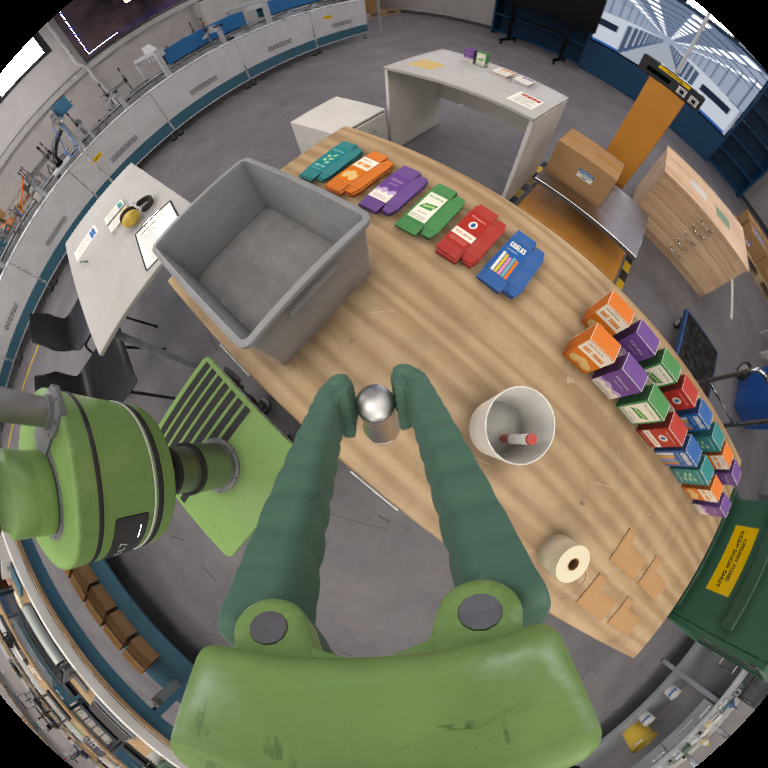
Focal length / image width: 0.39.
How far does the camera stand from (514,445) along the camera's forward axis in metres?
0.528

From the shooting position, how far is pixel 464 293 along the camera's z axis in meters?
0.590

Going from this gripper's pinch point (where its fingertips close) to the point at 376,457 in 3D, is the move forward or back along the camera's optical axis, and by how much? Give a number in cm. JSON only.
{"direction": "forward", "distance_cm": 31.0}

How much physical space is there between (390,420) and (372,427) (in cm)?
2.0

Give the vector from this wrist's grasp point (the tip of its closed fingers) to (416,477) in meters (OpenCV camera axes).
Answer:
(0.068, 0.164, 0.299)

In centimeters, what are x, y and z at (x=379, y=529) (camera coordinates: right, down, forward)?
(-2.2, 71.1, 133.9)

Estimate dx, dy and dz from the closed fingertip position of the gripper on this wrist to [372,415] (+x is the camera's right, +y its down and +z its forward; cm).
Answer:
(-0.1, 1.4, -1.7)

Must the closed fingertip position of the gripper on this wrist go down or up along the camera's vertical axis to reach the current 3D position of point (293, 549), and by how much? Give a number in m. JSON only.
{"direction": "down", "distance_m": 0.040}

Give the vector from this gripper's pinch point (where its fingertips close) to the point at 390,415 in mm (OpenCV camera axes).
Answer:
(12, 14, -14)

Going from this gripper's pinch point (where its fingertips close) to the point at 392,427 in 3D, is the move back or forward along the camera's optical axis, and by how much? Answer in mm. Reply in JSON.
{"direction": "forward", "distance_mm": 70}

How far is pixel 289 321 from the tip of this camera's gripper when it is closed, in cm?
30.6

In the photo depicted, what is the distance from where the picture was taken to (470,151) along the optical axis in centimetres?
173.3

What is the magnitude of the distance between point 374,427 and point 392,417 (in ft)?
0.061

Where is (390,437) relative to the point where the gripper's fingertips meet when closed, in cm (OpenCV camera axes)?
(1.5, 5.0, 9.4)

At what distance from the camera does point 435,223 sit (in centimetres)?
60.7

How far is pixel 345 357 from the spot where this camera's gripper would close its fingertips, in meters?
0.357

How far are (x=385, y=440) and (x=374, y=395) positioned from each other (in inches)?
4.81

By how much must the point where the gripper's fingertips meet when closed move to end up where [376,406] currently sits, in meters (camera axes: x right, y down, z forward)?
(0.002, 0.007, -0.015)

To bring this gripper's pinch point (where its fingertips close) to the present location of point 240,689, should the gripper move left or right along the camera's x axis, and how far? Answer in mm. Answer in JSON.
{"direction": "left", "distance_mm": 16}

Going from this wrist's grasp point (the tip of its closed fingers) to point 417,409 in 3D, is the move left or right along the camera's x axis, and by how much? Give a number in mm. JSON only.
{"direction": "right", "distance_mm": 26}
